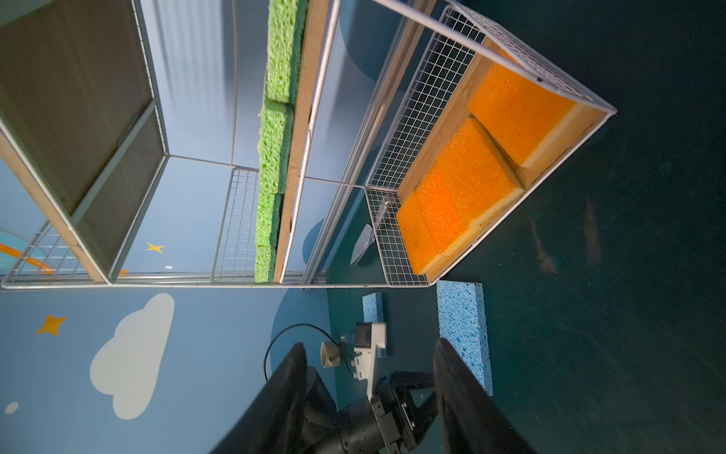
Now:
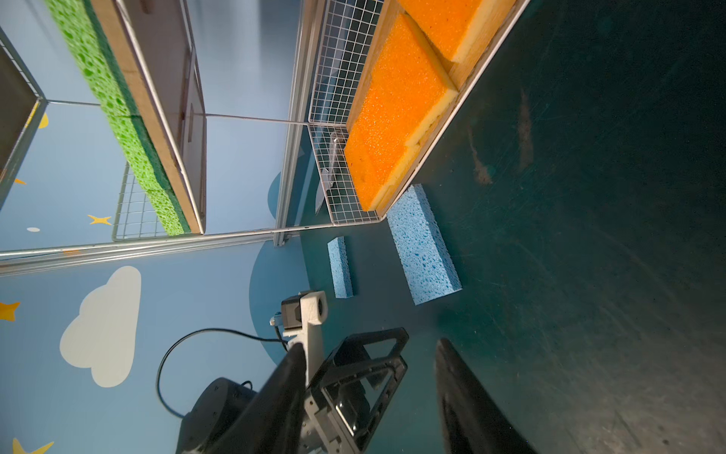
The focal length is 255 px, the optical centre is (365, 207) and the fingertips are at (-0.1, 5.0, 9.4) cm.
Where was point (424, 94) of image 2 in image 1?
[493, 188]
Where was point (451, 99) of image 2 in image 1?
[517, 195]
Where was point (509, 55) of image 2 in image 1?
[574, 169]
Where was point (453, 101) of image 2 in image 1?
[518, 196]
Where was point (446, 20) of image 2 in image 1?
[518, 135]
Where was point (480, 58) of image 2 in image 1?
[547, 167]
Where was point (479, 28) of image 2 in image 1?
[547, 145]
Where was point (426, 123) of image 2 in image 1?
[492, 210]
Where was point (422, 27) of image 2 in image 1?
[492, 134]
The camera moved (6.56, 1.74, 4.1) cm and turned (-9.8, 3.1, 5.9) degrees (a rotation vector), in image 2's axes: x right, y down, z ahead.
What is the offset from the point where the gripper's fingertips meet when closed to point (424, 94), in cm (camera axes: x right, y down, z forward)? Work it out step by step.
Same point in image 1: (493, 188)
Lens distortion: small
Without the rotation = (493, 188) rotated by (9.8, -3.1, -5.9) degrees = (475, 132)
Shift in x = 475 − 424 = 51 px
Pixels from centre = 475 − 365 = 110 px
Depth = (focal length × move right − pixels from centre × move ahead) ÷ shift = (255 × 6.56 − 110 × 4.1) ÷ 51 = (1672.8 − 451) ÷ 51 = 1221.8 ÷ 51 = 24.0 cm
Right of the camera ≈ 5.6 cm
Down from the camera ≈ -9.9 cm
Offset = (right, down, depth) − fingertips = (5.6, -9.9, 24.0) − (-0.1, 5.0, 9.4) = (5.7, -14.9, 14.6) cm
If I closed now, would that point be between the fingertips? no
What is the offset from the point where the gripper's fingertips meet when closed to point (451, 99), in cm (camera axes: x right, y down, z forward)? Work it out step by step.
Same point in image 1: (517, 195)
Lens distortion: small
Without the rotation = (517, 195) rotated by (9.8, -3.1, -5.9) degrees = (499, 137)
Shift in x = 499 − 451 = 48 px
Pixels from centre = 499 − 365 = 134 px
Depth = (focal length × move right − pixels from centre × move ahead) ÷ shift = (255 × 6.56 − 134 × 4.1) ÷ 48 = (1672.8 − 549.4) ÷ 48 = 1123.4 ÷ 48 = 23.4 cm
Right of the camera ≈ 7.8 cm
Down from the camera ≈ -9.2 cm
Offset = (right, down, depth) − fingertips = (7.8, -9.2, 23.4) − (-0.1, 5.0, 9.4) = (7.9, -14.2, 14.0) cm
If I closed now, would that point be between the fingertips? no
